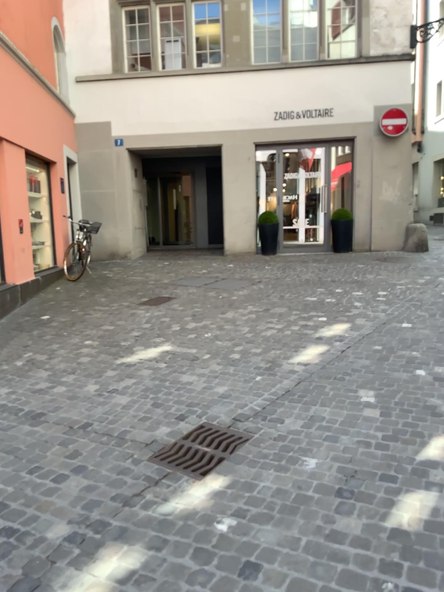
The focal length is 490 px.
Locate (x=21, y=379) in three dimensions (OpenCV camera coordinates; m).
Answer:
(-1.66, 0.70, 4.03)

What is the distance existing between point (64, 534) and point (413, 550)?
142 centimetres

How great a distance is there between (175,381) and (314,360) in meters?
1.17

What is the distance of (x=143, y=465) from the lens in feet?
8.66

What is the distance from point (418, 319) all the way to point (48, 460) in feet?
12.3

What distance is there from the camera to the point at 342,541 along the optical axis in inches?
76.6

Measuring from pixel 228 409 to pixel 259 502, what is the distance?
1.05 m

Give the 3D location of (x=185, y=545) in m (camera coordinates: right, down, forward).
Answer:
(-0.15, 1.02, 1.98)

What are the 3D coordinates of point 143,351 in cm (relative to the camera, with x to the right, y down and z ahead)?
(-73, 53, 452)

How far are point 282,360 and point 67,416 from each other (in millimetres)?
1772

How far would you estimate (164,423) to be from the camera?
3119 millimetres

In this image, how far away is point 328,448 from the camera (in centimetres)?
268

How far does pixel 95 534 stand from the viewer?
82.0 inches

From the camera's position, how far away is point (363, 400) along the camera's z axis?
325 cm

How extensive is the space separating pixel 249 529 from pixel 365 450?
0.88 metres

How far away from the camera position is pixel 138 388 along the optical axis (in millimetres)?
3678

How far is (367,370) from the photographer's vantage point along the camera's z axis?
12.4ft

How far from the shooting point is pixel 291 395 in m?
3.42
